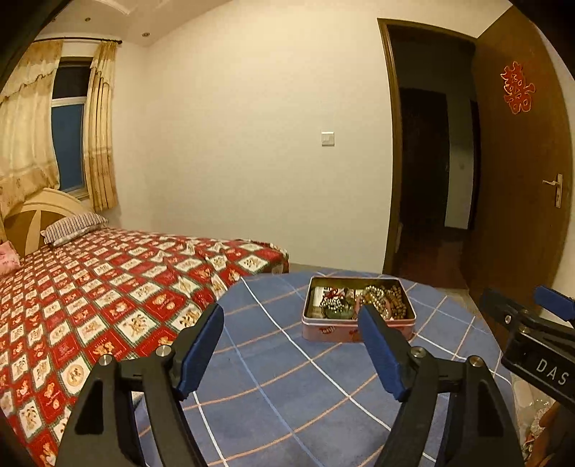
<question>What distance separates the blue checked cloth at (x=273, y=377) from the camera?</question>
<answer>I'd say 28.4 centimeters.</answer>
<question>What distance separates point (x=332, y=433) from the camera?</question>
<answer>I'd say 19.1 centimeters.</answer>
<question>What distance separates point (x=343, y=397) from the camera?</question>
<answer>I'd say 24.2 centimeters.</answer>
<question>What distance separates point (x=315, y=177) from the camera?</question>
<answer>I'd say 146.8 centimeters.</answer>
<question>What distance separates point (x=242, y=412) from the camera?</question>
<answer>I'd say 22.3 centimeters.</answer>
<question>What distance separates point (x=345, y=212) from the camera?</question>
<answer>I'd say 149.0 centimeters.</answer>
